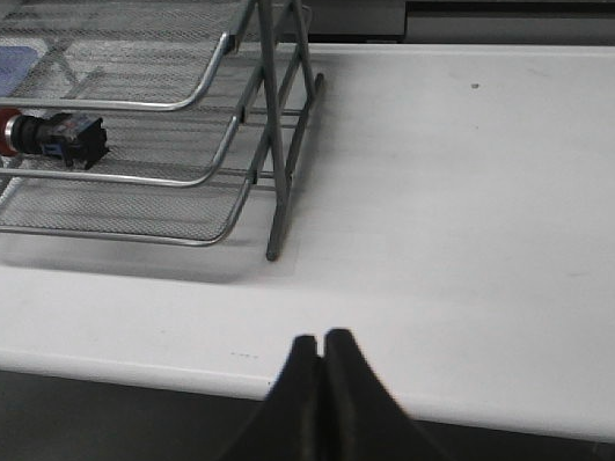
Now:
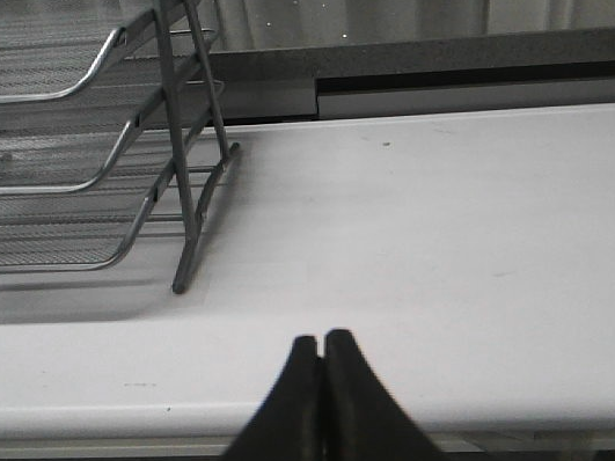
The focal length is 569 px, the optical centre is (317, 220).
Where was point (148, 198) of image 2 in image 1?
[248, 182]
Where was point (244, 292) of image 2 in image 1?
[330, 266]
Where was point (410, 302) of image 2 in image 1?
[484, 297]
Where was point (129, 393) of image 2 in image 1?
[235, 363]
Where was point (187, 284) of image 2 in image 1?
[278, 251]
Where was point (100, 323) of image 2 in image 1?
[204, 285]
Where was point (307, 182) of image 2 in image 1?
[391, 132]
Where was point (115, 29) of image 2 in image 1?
[225, 33]
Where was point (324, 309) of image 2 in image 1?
[402, 295]
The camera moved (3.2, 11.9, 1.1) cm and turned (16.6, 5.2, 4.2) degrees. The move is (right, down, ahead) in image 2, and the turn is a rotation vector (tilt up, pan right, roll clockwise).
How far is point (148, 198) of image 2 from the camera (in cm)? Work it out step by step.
Match in image 1: (248, 182)
Lens distortion: small
With the camera's turn undone = (248, 182) rotated by (-16.6, -5.2, -4.2) degrees = (196, 357)
Parallax in y = 357 - 198 = 159 px
Pixels from centre = 357 - 220 = 137 px
Depth = (focal length * move down - pixels from centre * move ahead) / parallax = (569 * 11.9 - 137 * 1.1) / 159 = (6771.1 - 150.7) / 159 = 6620.4 / 159 = 41.6 cm
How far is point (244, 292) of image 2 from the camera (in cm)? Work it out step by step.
Match in image 1: (330, 266)
Lens distortion: small
With the camera's turn undone = (330, 266) rotated by (-16.6, -5.2, -4.2) degrees = (287, 442)
Parallax in y = 442 - 292 = 150 px
Pixels from centre = 442 - 220 = 222 px
Depth = (focal length * move down - pixels from centre * move ahead) / parallax = (569 * 11.9 - 222 * 1.1) / 150 = (6771.1 - 244.2) / 150 = 6526.9 / 150 = 43.5 cm
